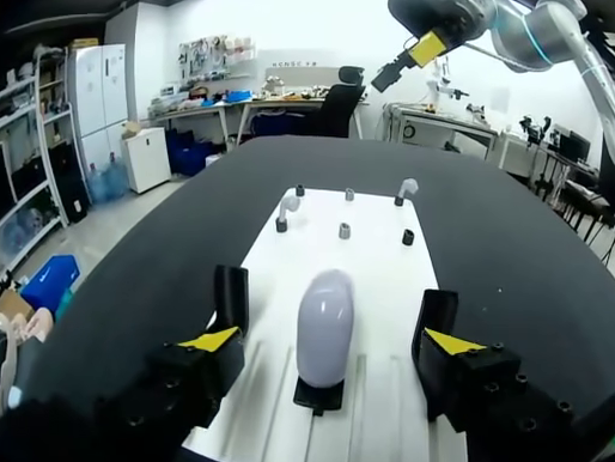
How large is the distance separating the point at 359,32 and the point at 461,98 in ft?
4.556

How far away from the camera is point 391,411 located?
10.0 cm

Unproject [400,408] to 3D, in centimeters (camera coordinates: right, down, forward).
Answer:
(4.6, 9.3, 10.1)

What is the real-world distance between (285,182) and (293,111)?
2.424 m

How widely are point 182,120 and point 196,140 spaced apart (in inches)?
15.97

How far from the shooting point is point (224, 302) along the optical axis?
135 millimetres

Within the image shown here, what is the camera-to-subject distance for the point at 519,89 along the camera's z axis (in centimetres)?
192.8

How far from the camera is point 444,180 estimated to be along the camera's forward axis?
0.402 meters

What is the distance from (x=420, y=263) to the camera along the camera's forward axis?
0.656ft

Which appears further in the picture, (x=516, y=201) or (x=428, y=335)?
(x=516, y=201)

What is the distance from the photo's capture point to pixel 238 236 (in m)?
0.251

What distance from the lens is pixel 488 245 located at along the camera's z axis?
0.763 ft

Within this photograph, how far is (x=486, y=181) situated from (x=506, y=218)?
175mm

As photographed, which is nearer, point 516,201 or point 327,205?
point 327,205

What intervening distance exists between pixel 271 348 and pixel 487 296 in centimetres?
18.0

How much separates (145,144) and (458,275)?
2.767 meters

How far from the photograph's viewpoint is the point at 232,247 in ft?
0.777

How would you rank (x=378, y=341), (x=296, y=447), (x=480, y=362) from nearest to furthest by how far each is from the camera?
(x=480, y=362), (x=296, y=447), (x=378, y=341)

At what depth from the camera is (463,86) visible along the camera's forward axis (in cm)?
214.5

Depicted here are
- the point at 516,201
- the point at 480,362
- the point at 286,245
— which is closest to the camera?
the point at 480,362

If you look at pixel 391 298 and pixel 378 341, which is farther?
pixel 391 298

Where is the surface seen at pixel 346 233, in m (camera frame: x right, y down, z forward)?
(0.035, 0.003, 0.228)

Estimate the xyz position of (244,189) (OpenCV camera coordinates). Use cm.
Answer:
(-9.0, -5.8, 34.9)
